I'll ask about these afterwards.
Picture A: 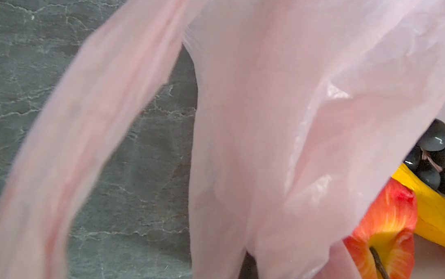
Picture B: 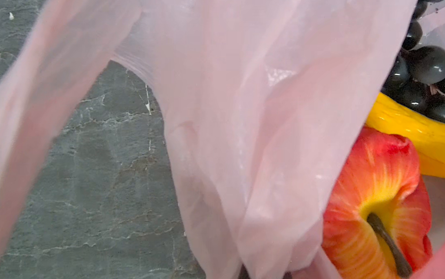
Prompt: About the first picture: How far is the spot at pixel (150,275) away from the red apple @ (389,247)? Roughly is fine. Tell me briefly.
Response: 5 in

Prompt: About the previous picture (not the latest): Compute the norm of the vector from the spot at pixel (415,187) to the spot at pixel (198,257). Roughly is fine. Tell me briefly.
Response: That's roughly 5 in.

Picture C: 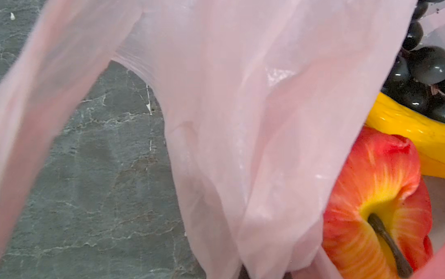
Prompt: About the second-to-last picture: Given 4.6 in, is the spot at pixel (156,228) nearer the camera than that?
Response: No.

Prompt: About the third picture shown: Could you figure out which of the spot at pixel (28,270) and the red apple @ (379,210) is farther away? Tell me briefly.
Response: The spot at pixel (28,270) is further.

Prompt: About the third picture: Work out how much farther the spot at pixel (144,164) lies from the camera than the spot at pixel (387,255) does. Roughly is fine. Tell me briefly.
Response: It's 3 in deeper.

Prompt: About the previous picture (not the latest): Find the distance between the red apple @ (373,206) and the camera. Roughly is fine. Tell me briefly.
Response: Roughly 4 in from the viewpoint.

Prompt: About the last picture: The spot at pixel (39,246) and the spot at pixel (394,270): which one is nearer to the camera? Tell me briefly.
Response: Looks like the spot at pixel (394,270).

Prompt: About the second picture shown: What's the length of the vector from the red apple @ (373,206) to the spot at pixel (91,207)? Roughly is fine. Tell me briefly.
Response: Straight line: 6 in.

